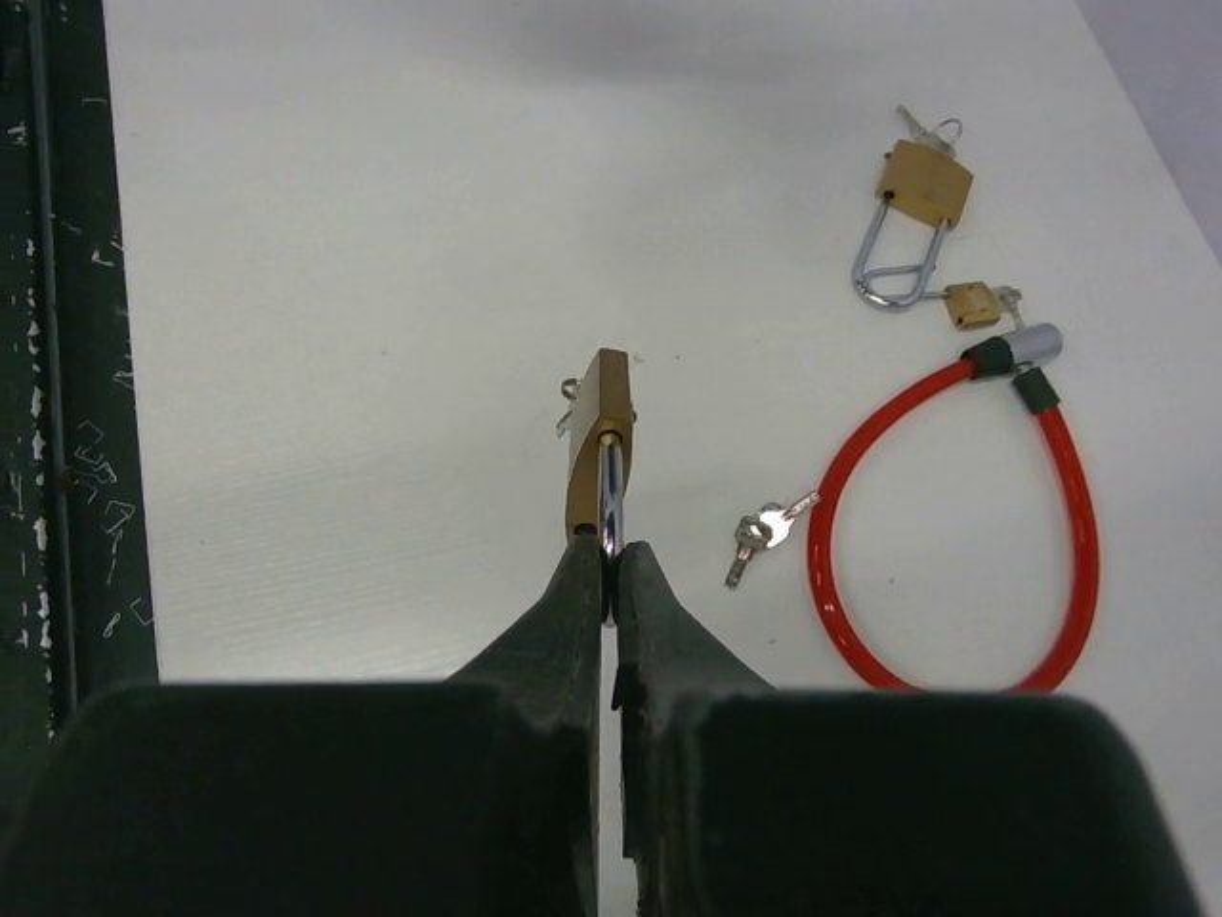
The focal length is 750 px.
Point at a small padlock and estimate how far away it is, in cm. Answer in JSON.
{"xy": [974, 306], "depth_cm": 46.3}
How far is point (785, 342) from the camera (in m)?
0.45
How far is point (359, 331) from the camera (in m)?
0.41
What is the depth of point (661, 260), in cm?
45.5
